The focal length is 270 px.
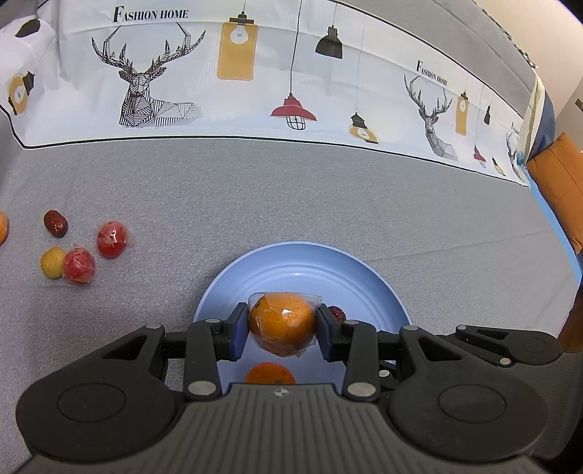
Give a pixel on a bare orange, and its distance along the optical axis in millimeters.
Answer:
(270, 374), 173 millimeters

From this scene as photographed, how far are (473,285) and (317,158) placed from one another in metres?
0.302

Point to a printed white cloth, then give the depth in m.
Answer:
(255, 73), 0.382 m

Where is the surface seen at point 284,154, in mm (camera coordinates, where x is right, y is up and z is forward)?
(1, 123, 359)

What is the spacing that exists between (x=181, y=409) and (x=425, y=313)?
298 mm

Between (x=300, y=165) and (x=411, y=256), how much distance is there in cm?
19.0

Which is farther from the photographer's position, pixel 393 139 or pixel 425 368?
pixel 393 139

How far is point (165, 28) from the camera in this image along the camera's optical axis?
0.980 feet

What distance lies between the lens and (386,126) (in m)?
0.489

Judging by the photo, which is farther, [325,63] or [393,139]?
[393,139]

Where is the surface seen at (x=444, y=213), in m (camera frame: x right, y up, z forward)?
(0.278, 0.052, 0.405)

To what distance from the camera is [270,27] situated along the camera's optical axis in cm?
34.9

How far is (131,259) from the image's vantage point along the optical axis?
220mm

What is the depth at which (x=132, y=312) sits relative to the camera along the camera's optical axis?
0.194 metres

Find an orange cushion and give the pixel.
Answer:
(561,190)

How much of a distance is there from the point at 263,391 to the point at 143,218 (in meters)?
0.238

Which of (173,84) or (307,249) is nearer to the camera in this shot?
(307,249)

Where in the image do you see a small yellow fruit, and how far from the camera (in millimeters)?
(52, 261), 169 millimeters

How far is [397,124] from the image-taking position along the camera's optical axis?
0.501 metres

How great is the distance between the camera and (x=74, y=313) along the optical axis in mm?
173

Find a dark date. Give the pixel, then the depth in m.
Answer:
(55, 223), 0.191 m

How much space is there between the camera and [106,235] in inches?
7.72

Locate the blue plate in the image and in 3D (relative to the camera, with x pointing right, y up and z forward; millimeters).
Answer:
(302, 266), at (18, -22, 254)
